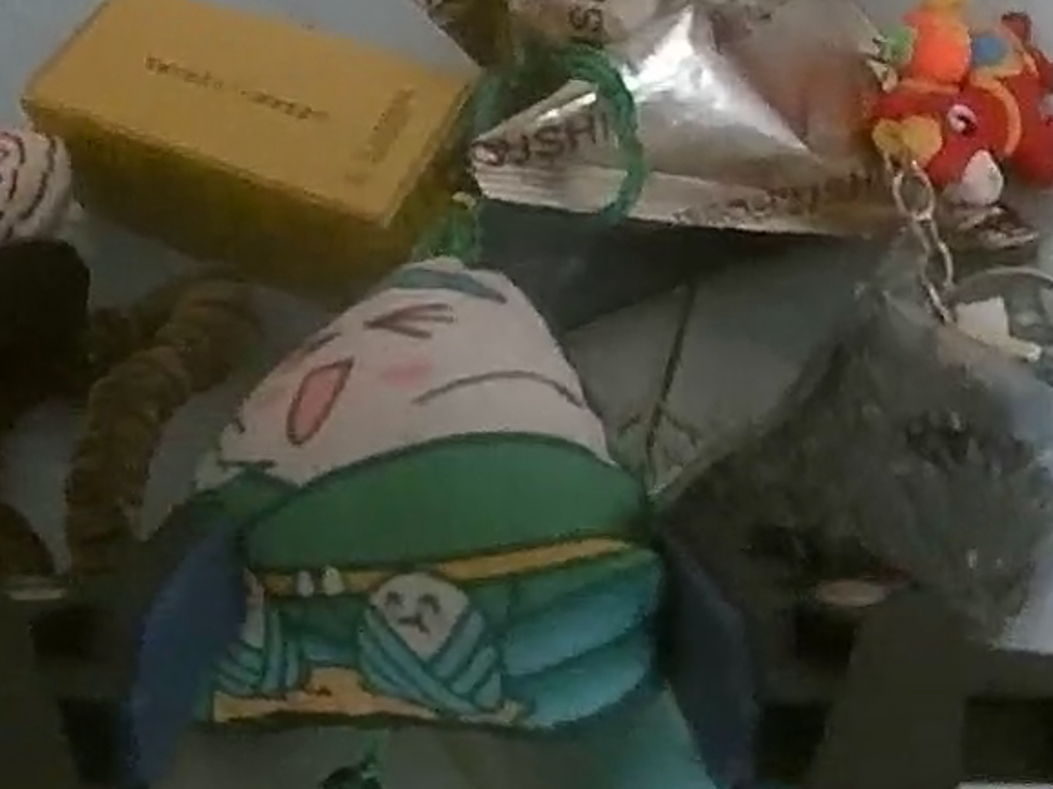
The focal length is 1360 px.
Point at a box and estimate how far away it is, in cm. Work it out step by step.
Pixel: (292, 153)
Endpoints: (205, 256), (273, 20)
Size in pixels = sqrt((273 - 205)**2 + (256 - 20)**2) = 246 px
True size ~ 4.0 cm
Depth = focal length * true size / size in pixels = 1360 * 4.0 / 246 = 22.1 cm
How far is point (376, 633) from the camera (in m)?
0.147
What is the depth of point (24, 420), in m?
0.213
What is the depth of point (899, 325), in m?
0.186
